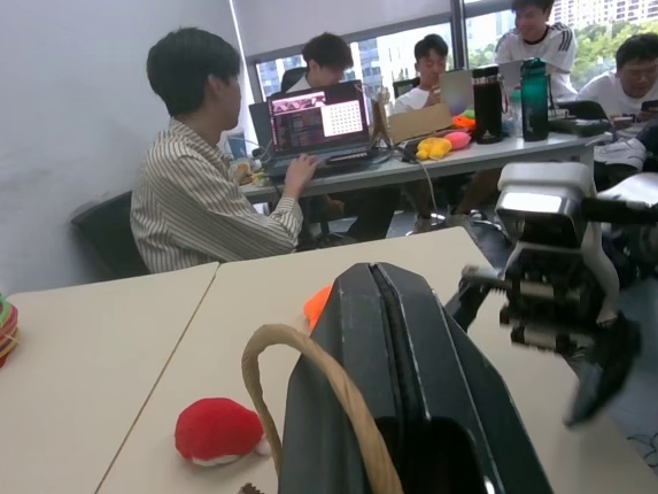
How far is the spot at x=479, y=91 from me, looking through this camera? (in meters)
Approximately 1.084 meters
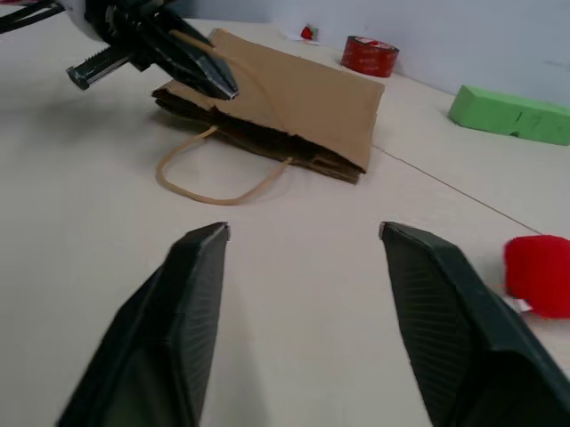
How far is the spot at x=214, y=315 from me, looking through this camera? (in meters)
Approximately 0.080 meters
